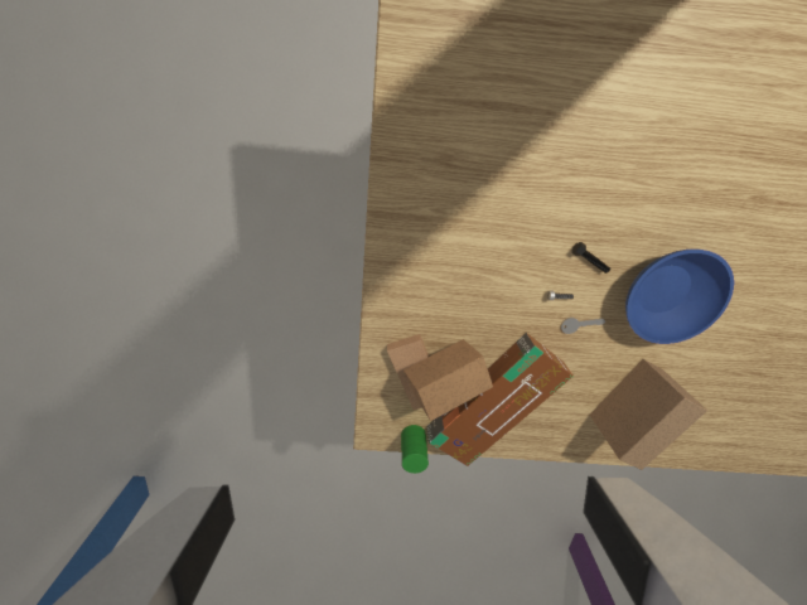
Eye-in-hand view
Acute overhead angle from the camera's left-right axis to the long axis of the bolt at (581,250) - 34 deg
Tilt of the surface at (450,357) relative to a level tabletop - 90 deg
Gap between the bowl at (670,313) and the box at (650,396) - 3.7 cm
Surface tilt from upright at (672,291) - 90 deg
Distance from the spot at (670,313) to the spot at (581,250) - 13.9 cm
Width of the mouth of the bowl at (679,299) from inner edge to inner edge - 9.9 cm
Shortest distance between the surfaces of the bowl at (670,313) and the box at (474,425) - 7.8 cm
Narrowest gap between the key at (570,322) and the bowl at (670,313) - 2.5 cm
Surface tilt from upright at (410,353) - 90 deg
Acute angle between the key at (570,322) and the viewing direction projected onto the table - 75 deg
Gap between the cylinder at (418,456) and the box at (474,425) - 0.6 cm
